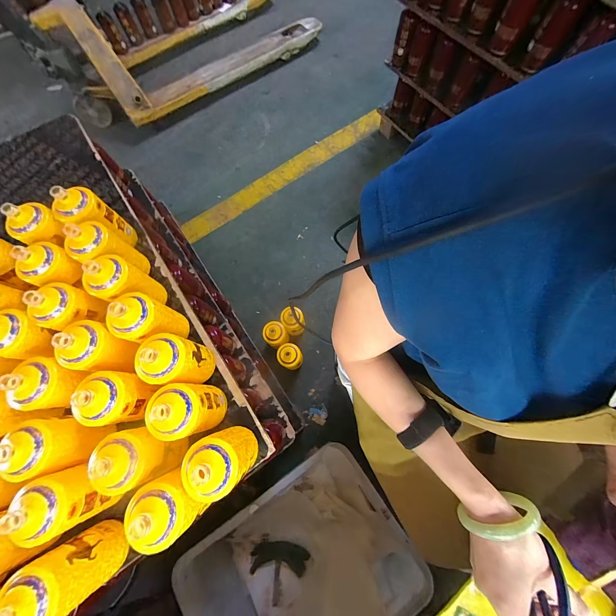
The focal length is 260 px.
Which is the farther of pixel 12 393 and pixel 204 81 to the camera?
pixel 204 81

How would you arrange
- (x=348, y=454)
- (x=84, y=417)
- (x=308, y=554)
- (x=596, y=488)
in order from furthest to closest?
(x=308, y=554), (x=348, y=454), (x=84, y=417), (x=596, y=488)

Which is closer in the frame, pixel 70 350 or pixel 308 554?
pixel 70 350

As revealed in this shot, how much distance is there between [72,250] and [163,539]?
53.2 cm

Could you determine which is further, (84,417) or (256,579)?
(256,579)

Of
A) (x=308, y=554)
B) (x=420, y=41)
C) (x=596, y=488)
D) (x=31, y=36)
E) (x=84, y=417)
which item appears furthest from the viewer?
(x=31, y=36)

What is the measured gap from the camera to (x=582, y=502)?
1.079 ft

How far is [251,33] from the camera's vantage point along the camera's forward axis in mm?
1976

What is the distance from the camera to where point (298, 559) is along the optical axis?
0.84 metres

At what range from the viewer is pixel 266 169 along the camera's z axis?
1.58 metres

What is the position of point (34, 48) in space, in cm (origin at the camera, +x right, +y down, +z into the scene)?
(-138.4, -131.4, 131.7)

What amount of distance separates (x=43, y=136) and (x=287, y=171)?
97.4 cm

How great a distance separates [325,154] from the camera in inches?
58.40

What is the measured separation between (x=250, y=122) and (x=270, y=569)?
2.11 m

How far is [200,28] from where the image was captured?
1.78 metres

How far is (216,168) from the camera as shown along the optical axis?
5.046 feet

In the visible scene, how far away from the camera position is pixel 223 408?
0.53m

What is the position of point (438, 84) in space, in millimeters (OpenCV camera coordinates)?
(573, -979, 1138)

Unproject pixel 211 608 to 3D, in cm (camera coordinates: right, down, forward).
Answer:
(-28.0, 86.6, 75.1)

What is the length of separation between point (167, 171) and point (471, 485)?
1.78 m

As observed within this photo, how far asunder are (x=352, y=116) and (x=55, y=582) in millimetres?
2235

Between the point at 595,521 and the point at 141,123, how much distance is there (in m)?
2.20

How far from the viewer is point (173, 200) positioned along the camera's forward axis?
1.37 m
